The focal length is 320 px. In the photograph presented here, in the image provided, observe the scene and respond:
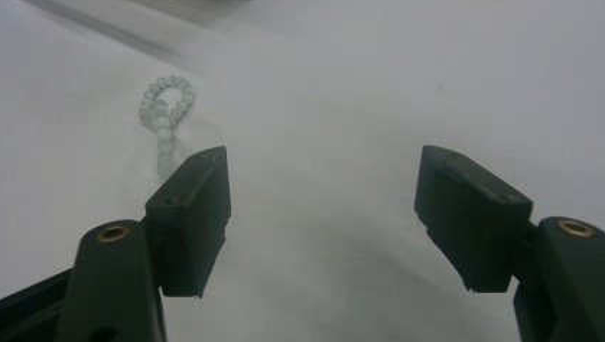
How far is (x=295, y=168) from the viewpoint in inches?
5.90

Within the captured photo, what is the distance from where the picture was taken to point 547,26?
0.628 ft

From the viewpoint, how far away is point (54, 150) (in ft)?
0.541

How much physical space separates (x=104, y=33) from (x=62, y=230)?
5.87 inches

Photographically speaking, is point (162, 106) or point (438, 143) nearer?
point (438, 143)

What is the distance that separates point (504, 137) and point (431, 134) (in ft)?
0.114

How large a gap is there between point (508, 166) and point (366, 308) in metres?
0.093

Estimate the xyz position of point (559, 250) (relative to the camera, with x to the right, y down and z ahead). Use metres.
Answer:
(0.049, 0.015, 0.060)

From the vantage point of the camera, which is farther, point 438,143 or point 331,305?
point 438,143

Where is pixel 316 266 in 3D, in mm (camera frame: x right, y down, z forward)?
(6, 38, 126)

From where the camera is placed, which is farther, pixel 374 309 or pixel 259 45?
pixel 259 45

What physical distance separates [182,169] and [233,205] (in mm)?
58

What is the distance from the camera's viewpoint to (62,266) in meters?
0.131

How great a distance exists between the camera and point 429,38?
0.632 feet

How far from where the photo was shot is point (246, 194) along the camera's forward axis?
145 millimetres

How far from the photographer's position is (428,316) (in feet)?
0.373

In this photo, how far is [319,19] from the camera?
210 millimetres
